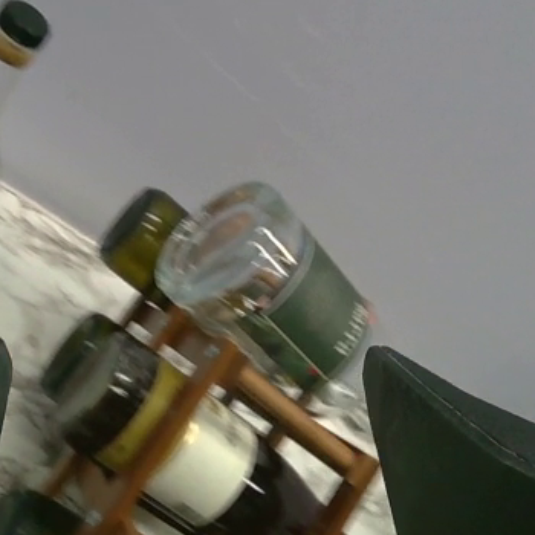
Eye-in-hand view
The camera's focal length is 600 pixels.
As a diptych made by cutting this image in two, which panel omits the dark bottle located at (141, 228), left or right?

Right.

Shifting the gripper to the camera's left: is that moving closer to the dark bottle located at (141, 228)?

Yes.

